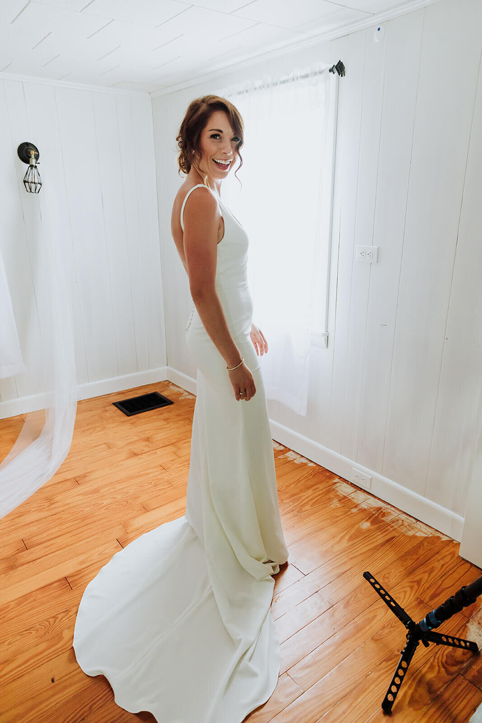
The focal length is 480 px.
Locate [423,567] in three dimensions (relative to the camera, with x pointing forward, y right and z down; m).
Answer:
(1.86, 0.71, 0.80)

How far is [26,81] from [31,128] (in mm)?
252

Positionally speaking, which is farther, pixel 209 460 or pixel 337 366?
pixel 337 366

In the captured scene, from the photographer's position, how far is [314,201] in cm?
223

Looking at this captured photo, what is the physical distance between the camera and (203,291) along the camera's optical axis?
57.4 inches

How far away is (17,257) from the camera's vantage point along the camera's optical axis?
3059 mm

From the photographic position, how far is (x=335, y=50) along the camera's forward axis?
206 centimetres

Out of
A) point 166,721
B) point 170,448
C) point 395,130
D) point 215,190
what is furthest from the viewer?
point 170,448

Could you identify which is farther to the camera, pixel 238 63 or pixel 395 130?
pixel 238 63

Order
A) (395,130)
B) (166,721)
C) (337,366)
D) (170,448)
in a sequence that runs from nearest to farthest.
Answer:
(166,721)
(395,130)
(337,366)
(170,448)

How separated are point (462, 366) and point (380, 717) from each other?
120cm

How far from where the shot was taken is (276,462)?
264 cm

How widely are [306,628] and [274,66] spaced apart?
249cm

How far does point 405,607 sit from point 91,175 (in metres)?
3.10

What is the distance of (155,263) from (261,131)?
1585mm

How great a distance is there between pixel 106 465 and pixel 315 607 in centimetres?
144

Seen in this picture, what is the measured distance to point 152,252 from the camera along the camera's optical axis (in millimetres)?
3668

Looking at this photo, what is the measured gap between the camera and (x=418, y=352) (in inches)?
78.7

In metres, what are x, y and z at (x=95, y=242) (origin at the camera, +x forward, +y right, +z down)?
(3.37, -1.03, -0.84)

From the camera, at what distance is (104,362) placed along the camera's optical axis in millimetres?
3637

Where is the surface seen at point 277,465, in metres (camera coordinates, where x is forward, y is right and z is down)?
(2.63, 0.20, 0.58)

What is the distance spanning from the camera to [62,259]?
3.21 meters
